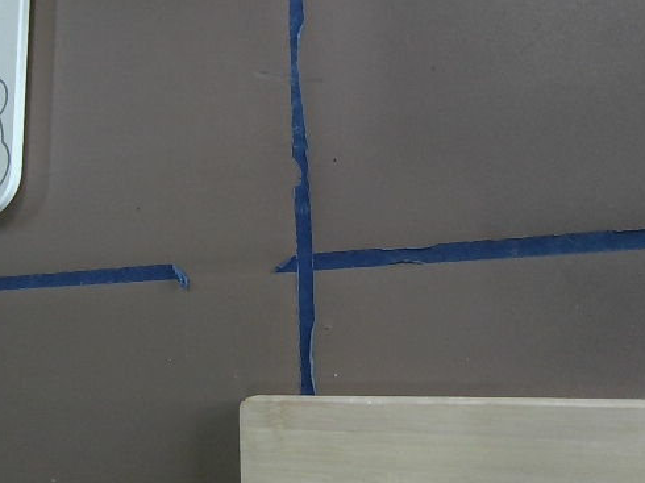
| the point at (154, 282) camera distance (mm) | 390 |
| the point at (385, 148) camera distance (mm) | 342 |
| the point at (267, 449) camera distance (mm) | 334 |
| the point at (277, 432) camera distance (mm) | 333 |
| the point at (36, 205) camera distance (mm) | 432 |
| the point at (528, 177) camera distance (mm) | 314 |
